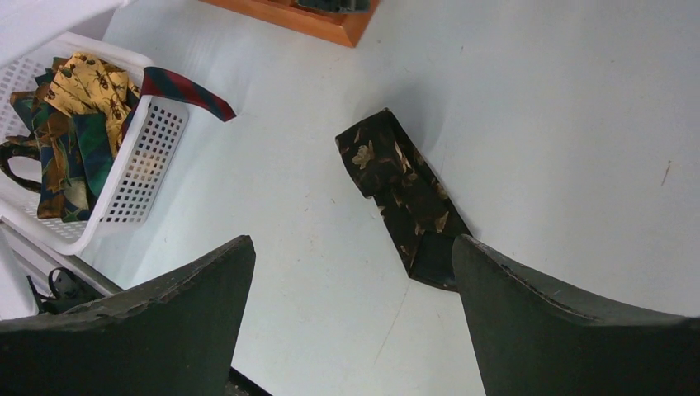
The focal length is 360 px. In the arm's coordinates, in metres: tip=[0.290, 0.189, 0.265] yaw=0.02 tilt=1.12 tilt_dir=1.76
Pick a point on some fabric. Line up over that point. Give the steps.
Fabric: pixel (392, 175)
Where the gripper would land: (433, 258)
Error right in the picture ≈ -0.030 m
Error up in the picture ≈ 0.083 m
Picture right, in the arm's axes = (cos(yaw), sin(yaw)) = (cos(0.02), sin(0.02)) = (1.000, 0.020)
Picture up, in the arm's axes = (-sin(yaw), cos(yaw)) = (-0.020, 1.000)
Move = error right · picture right + error up · picture up = -0.030 · (1.000, 0.020) + 0.083 · (-0.020, 1.000) = (-0.032, 0.082) m
Target = tip + move = (0.290, 0.189) + (-0.032, 0.082) = (0.258, 0.271) m
Distance to move = √((-0.032)² + 0.082²) = 0.088 m
Already lined up (within 0.02 m)? 0.088 ≥ 0.02, so no
